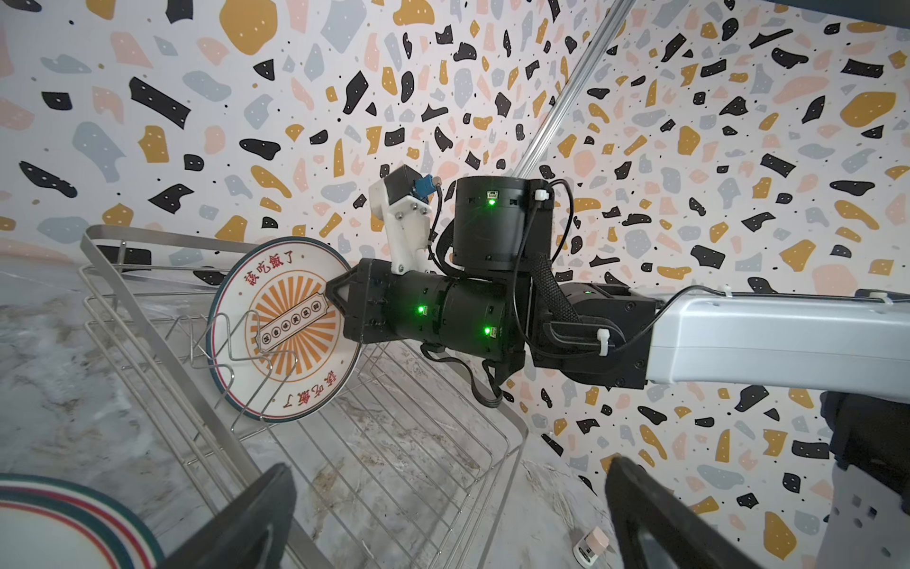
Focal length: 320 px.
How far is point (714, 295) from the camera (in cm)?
22.2
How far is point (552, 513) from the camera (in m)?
0.500
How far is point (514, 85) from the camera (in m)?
0.700
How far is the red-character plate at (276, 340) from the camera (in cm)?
30.9
